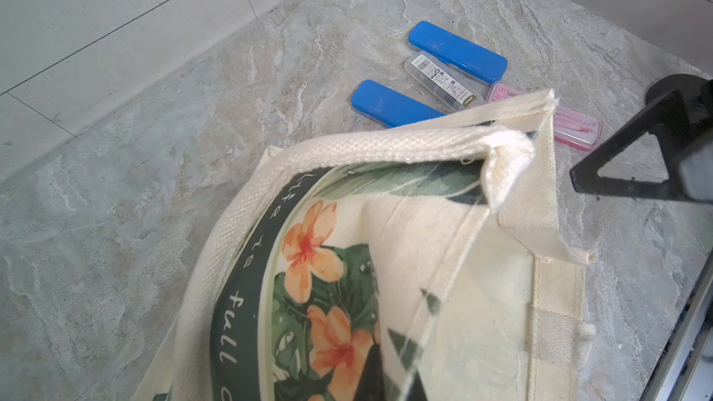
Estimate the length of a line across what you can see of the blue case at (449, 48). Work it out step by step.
True size ~ 16.1 cm
Opposite edges: (411, 30), (503, 74)
Size in pixels = sqrt((503 - 411)**2 + (74 - 30)**2) = 102 px
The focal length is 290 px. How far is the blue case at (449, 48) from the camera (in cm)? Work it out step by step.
Depth = focal length * true size / size in pixels = 290 * 16.1 / 102 = 45.8 cm
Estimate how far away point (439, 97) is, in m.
0.44
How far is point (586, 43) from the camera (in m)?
0.49
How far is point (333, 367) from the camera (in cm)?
9.4
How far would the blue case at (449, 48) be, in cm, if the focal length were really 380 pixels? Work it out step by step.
Depth = focal length * true size / size in pixels = 380 * 16.1 / 102 = 60.0 cm
